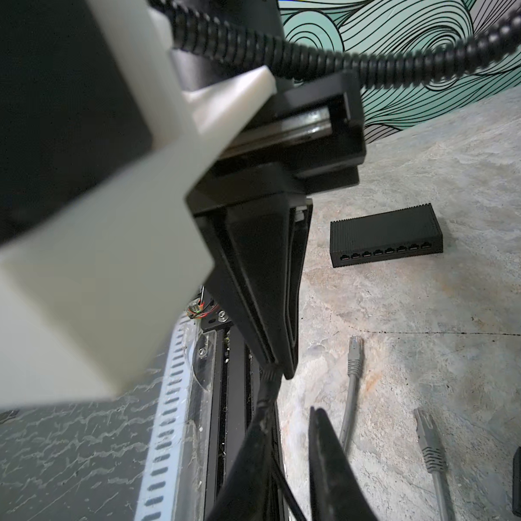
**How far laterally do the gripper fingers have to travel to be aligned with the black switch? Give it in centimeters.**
Right by 13.4 cm

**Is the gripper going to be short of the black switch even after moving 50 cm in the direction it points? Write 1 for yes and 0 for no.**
0

